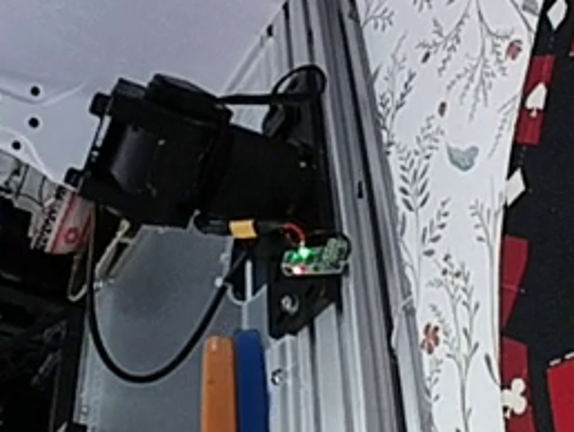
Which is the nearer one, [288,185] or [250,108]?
[288,185]

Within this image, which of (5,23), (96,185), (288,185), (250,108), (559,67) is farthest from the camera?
(5,23)

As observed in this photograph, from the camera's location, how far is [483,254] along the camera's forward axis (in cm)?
34.1

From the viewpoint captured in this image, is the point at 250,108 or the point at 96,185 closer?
the point at 96,185

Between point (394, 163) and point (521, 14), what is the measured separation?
114 millimetres

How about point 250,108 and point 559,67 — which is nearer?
point 559,67

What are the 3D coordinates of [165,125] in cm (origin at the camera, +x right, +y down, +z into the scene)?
(-6.9, -5.1, 42.7)

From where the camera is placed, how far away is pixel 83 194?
43.0cm

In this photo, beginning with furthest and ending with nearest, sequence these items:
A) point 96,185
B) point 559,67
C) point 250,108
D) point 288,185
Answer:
point 250,108, point 288,185, point 96,185, point 559,67

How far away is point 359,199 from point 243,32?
29.1 centimetres

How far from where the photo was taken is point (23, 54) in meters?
0.694

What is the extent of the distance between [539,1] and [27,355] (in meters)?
3.800

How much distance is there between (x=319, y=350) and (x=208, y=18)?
35.5cm

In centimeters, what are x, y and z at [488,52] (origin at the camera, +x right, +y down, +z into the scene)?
(10.5, -8.3, 37.7)

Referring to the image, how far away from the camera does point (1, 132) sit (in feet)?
1.396

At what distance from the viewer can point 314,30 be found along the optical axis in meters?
0.579

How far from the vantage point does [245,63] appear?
708 mm

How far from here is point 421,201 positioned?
0.395 meters

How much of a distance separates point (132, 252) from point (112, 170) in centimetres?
44.9

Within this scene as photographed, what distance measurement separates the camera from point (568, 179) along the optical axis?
0.986 ft

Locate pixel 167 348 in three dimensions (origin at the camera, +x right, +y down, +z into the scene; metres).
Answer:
(-0.105, 0.119, 0.667)

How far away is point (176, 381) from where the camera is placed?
0.621 m

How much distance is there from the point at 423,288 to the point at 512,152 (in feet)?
0.268
